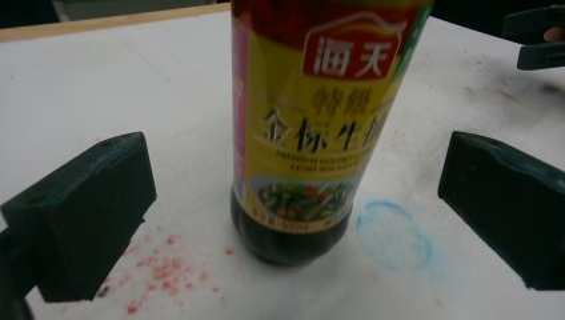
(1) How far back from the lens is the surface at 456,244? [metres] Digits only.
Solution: 0.213
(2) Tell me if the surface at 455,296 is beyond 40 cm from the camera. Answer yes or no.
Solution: No.
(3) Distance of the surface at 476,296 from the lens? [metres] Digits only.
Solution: 0.186
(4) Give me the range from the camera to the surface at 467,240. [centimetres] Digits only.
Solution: 21.6
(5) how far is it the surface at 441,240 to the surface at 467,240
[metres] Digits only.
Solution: 0.020
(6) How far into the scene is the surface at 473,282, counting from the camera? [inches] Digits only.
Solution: 7.6
